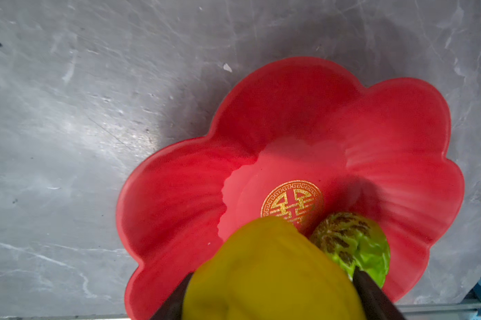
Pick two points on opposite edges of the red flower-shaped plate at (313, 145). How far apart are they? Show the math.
True size ≈ 22.7 cm
Opposite edges: (118, 202), (458, 167)
Size in pixels = √((458 − 118)² + (202 − 167)²) = 342 px
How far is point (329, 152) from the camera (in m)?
0.192
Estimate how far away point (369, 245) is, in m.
0.183
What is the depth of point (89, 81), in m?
0.138
